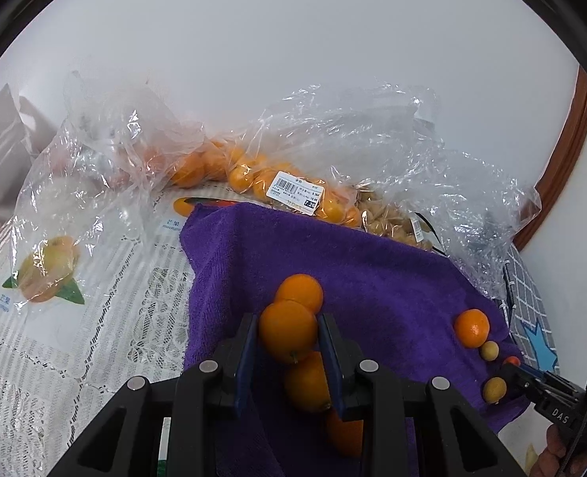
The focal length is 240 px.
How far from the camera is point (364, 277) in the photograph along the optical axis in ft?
0.741

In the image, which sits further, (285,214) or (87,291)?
(285,214)

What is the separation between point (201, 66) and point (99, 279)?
0.289 m

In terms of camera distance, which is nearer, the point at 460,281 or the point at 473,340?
the point at 473,340

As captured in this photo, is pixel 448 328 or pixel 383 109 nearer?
pixel 448 328

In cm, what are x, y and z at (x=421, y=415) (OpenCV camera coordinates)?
(4.4, 5.8, 5.8)

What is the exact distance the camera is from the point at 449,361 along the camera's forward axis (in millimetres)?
172

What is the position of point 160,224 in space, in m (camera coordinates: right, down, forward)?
(-0.117, -0.015, 0.191)

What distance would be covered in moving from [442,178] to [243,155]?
26.9cm

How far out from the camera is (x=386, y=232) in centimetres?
28.9

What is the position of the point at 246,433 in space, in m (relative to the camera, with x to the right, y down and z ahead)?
(-0.019, 0.078, 0.074)

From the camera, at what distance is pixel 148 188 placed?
188 mm

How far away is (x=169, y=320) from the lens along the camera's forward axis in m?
0.132

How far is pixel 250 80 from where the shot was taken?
0.275m

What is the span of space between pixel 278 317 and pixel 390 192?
0.863 ft

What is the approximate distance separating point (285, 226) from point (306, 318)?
0.104m

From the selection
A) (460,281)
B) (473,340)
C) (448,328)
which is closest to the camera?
(473,340)

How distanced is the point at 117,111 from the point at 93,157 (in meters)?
0.050

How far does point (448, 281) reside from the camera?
0.844ft

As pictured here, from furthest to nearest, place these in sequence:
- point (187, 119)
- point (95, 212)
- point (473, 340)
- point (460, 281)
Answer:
1. point (187, 119)
2. point (460, 281)
3. point (473, 340)
4. point (95, 212)

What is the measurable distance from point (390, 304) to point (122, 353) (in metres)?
0.217

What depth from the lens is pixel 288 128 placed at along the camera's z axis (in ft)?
0.937

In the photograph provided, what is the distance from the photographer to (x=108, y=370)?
0.090m
